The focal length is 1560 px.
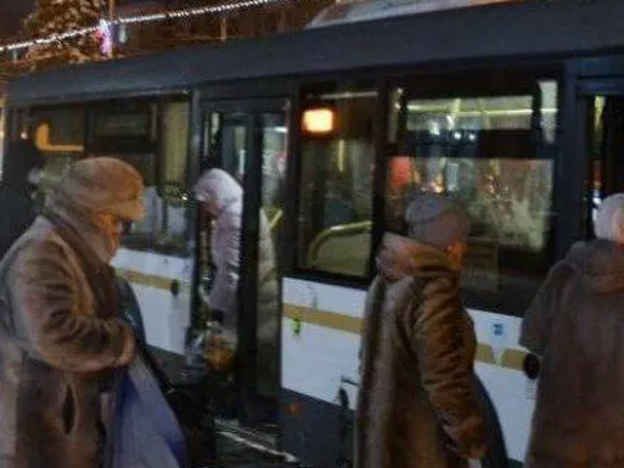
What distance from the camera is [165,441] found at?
5353 mm

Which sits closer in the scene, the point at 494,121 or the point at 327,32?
the point at 494,121

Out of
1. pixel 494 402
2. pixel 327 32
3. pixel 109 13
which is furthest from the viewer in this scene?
pixel 109 13

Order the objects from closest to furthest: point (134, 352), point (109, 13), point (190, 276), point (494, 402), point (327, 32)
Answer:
point (134, 352) → point (494, 402) → point (327, 32) → point (190, 276) → point (109, 13)

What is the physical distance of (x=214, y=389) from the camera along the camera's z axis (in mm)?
10220

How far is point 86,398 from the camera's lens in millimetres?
5144

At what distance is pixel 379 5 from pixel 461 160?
1.96 metres

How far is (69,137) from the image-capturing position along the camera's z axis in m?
12.6

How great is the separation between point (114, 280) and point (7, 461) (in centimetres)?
69

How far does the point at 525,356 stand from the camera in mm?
6969

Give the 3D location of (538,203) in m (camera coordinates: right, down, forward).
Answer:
(1.01, -0.14, 6.93)

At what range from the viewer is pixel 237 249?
392 inches

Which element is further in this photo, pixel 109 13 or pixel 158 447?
pixel 109 13

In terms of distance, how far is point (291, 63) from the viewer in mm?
9184

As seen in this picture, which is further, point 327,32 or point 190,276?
point 190,276

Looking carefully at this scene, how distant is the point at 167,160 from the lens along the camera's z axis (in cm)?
1094

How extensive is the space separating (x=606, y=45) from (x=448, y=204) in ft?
4.67

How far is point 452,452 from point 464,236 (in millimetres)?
791

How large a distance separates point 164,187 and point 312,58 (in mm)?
2389

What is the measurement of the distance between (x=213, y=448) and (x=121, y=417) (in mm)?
390

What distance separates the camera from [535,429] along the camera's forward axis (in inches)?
232

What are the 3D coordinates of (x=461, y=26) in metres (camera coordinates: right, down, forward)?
(0.74, -1.02, 7.65)

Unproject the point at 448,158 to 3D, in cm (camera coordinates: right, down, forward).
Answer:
(67, -37, 768)
